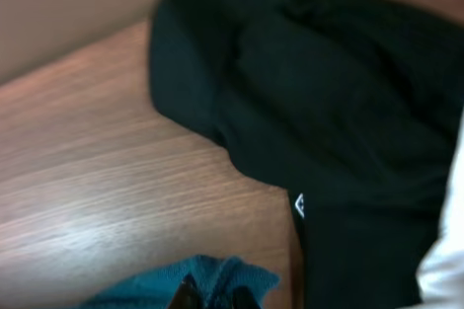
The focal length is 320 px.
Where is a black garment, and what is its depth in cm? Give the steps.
Pixel: (321, 83)
Edge pixels: (185, 126), (442, 203)
Apparent size = √((442 − 185)² + (203 − 126)²) = 268 px
Real size ≈ 16.4 cm
Distance = focal length × real size / apparent size = 320 × 16.4 / 268 = 19.6 cm
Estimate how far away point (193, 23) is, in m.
0.212
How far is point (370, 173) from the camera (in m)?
0.176
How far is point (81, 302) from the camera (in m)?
0.268
